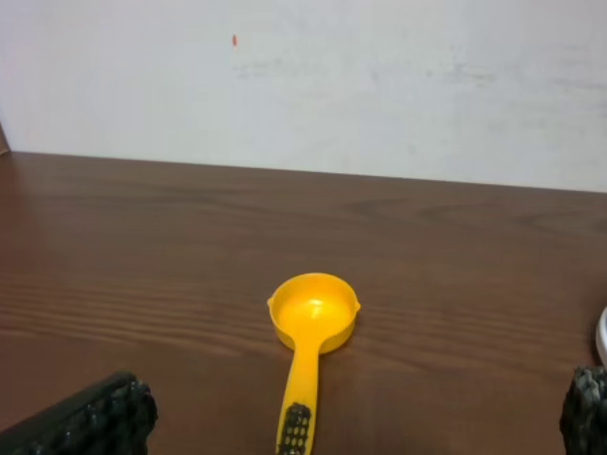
Operator: How far should the hand move laterally to line up with the yellow scoop at (312, 302)?
Robot: 0.040 m left
Operator: What is the forward (approach-axis) distance from the jaw tips to the yellow scoop at (312, 302)?
Robot: 0.225 m
